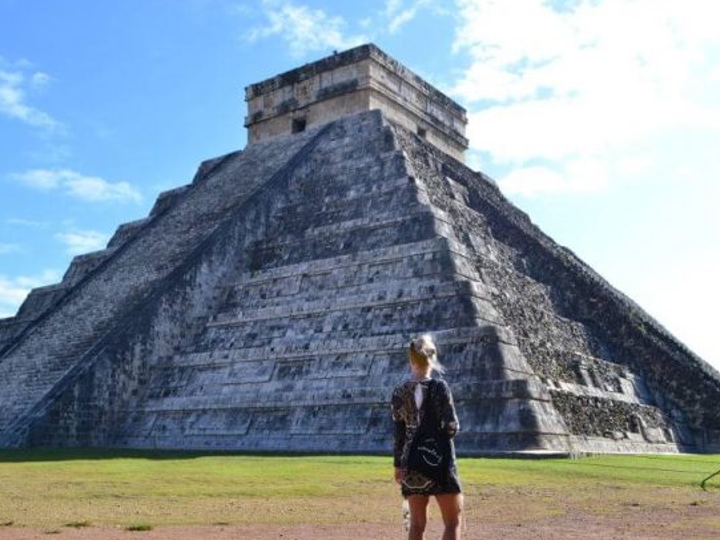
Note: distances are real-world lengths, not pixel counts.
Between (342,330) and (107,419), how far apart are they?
5.21 meters

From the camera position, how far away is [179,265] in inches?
775

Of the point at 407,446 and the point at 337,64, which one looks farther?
the point at 337,64

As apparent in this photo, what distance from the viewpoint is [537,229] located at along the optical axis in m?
25.2

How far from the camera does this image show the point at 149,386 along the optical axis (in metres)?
18.0

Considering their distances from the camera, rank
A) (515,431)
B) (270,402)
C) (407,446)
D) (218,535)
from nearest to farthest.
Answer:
1. (407,446)
2. (218,535)
3. (515,431)
4. (270,402)

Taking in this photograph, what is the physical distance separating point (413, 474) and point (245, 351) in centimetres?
1285

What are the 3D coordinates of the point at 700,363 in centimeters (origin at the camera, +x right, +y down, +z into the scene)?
(779, 215, 1975)

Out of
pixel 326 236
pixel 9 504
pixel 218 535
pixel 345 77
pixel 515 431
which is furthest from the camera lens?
pixel 345 77

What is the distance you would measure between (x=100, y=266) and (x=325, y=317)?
8.71 meters

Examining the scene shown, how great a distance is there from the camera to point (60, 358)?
60.6 feet

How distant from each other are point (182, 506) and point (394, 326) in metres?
7.89

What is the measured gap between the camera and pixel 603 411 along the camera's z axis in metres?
15.9

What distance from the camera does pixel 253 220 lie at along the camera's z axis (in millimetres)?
20854

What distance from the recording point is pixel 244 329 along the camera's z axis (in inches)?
707

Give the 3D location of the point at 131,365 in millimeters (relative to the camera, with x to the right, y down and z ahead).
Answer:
(-4797, 1993, 17693)

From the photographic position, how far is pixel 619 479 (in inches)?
439

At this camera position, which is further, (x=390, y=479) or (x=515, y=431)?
(x=515, y=431)

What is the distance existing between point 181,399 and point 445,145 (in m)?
14.3

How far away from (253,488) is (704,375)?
492 inches

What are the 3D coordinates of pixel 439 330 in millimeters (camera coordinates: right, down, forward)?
(1407, 1070, 15103)

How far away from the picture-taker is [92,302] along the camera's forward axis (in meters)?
20.7
